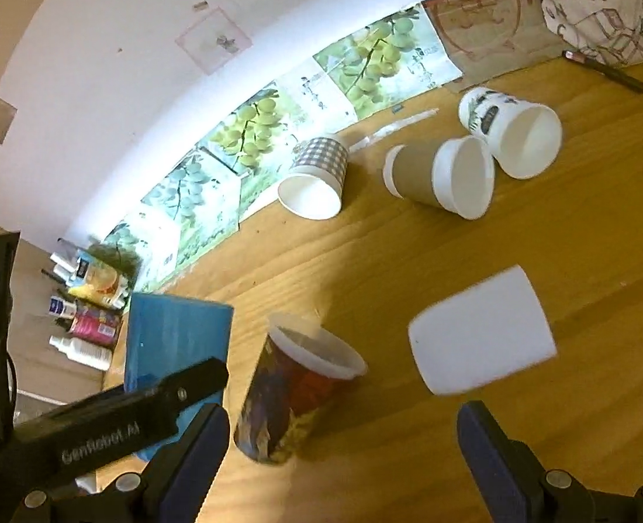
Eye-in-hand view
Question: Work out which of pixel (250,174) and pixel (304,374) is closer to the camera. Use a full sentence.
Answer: Between pixel (250,174) and pixel (304,374), the lens is nearest to pixel (304,374).

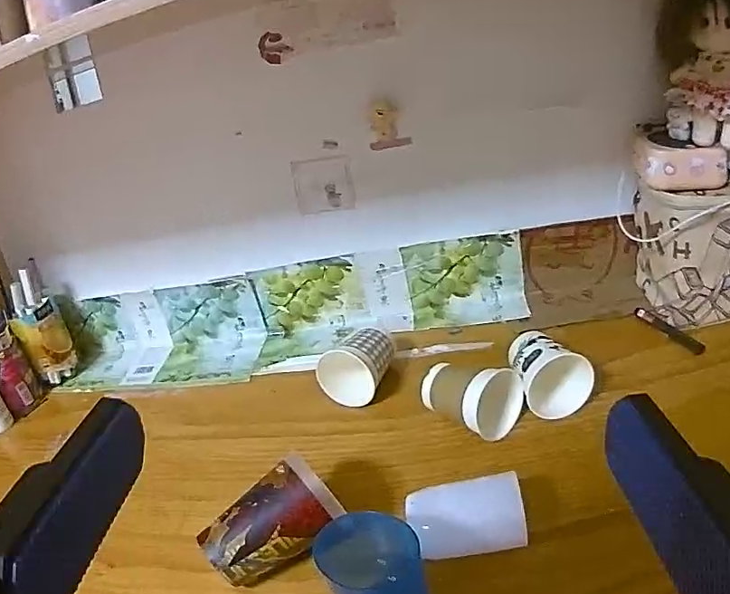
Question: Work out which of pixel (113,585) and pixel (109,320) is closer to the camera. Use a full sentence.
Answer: Between pixel (113,585) and pixel (109,320), the lens is nearest to pixel (113,585).

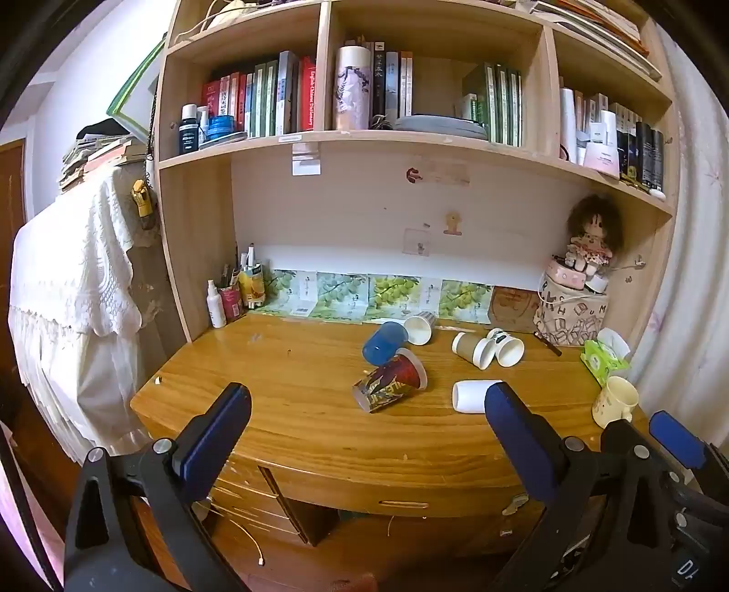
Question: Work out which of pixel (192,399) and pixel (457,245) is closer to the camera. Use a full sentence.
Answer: Between pixel (192,399) and pixel (457,245), the lens is nearest to pixel (192,399).

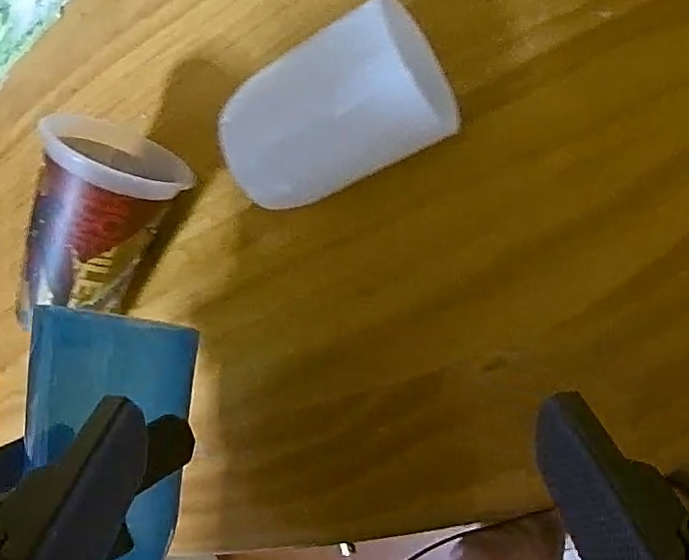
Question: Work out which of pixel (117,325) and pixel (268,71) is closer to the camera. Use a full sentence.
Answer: Between pixel (117,325) and pixel (268,71), the lens is nearest to pixel (117,325).

